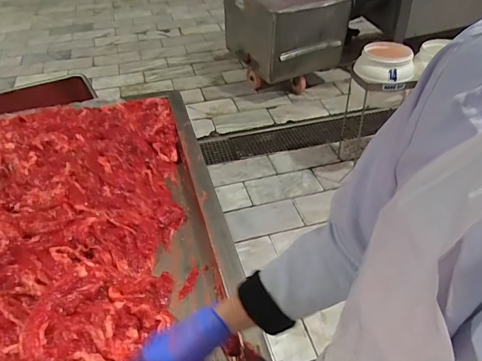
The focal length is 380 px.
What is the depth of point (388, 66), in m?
1.698
